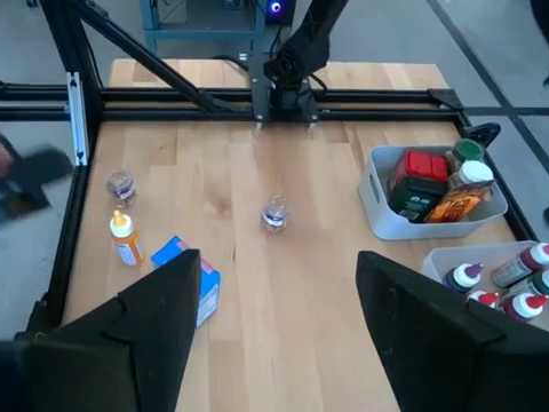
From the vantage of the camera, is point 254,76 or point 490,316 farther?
point 254,76

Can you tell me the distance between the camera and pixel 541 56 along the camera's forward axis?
2640mm

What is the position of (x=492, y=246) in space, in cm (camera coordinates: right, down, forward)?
(31.6, 5.9, 56.2)

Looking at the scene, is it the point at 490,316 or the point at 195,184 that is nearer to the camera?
the point at 490,316

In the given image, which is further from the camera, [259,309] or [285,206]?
[285,206]

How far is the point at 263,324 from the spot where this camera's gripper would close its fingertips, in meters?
0.43

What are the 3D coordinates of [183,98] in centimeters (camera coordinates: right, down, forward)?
(-17.8, -20.9, 71.2)

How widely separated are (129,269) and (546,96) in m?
2.76

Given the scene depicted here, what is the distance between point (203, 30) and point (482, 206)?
1739 mm

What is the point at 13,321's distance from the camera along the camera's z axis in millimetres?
1213

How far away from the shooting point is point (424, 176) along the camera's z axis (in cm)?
59.6

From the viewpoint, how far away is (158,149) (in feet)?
2.16

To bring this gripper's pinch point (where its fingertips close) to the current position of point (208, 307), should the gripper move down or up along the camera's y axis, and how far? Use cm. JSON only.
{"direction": "down", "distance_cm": 11.0}

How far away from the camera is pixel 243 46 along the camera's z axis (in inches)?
79.77

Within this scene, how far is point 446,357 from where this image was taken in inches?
2.72

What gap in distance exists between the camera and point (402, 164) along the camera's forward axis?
618 mm

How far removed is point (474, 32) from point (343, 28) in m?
0.96

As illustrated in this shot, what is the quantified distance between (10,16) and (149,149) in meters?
2.19

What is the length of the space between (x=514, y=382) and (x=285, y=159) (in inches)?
25.16

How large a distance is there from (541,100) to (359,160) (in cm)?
228.1

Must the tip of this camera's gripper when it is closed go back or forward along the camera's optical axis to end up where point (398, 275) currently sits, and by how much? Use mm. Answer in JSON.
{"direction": "back", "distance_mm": 21}

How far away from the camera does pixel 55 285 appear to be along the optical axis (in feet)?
1.62

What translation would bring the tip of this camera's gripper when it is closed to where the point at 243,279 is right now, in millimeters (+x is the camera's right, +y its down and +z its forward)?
(-50, 91, 436)

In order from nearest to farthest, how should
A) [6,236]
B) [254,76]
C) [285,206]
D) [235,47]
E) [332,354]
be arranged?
[332,354], [285,206], [254,76], [6,236], [235,47]

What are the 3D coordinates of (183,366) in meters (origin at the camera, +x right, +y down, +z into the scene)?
(-0.022, 0.039, 0.089)

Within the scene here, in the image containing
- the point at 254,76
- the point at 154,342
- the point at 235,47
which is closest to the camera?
the point at 154,342

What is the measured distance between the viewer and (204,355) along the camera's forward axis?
1.574ft
